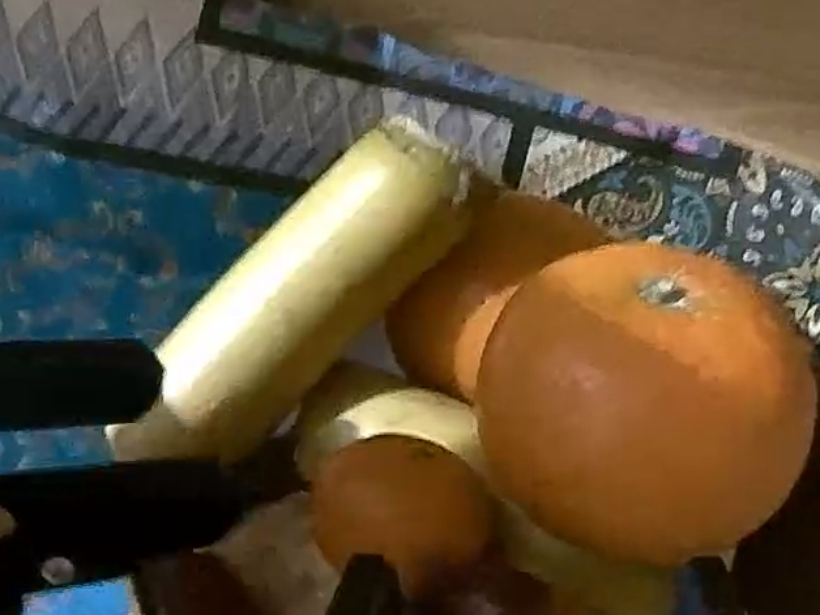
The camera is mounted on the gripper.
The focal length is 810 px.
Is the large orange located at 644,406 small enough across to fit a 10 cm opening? yes
